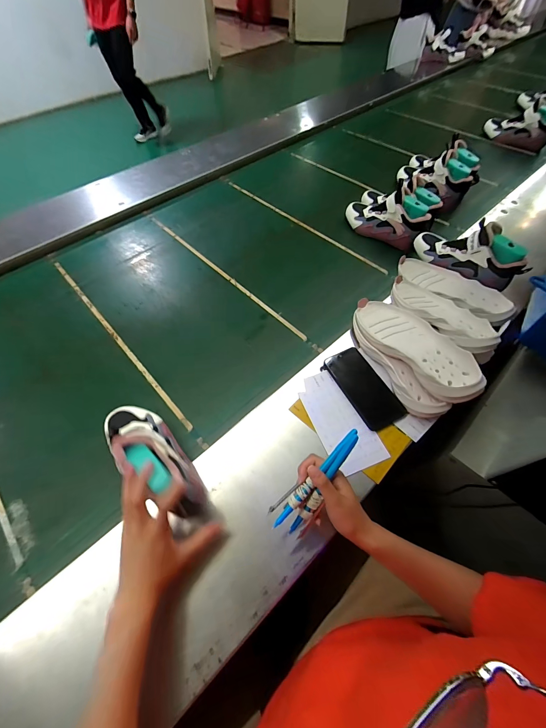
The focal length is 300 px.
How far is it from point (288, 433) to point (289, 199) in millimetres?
759

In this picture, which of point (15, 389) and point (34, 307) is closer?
point (15, 389)

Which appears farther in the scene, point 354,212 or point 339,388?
point 354,212

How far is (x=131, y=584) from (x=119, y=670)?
0.247ft

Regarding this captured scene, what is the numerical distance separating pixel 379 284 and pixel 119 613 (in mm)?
782

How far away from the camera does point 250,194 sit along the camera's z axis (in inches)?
38.34

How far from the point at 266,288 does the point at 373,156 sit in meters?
0.823

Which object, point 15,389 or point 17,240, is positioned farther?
point 17,240

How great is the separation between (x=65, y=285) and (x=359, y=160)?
1.148 metres

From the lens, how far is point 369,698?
0.977 ft

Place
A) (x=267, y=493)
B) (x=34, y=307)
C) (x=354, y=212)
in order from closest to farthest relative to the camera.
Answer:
(x=267, y=493) < (x=34, y=307) < (x=354, y=212)

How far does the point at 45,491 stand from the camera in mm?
509

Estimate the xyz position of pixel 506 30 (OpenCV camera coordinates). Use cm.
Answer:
(116.8, -167.0, 148.9)

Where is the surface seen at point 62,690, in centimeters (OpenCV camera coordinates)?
(-25.7, 39.8, 36.6)

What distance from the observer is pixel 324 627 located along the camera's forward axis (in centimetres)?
49.1

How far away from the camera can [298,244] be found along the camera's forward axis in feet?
2.786

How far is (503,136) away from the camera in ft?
3.380

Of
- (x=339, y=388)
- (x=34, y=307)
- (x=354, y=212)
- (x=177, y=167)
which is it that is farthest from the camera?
(x=177, y=167)

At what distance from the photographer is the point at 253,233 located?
874 millimetres

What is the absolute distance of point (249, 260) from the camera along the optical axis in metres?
0.814

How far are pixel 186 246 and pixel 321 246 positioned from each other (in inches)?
15.15

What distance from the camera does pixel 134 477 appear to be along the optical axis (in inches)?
15.05

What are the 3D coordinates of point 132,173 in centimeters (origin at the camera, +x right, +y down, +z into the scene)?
(-48.0, -65.1, 101.6)
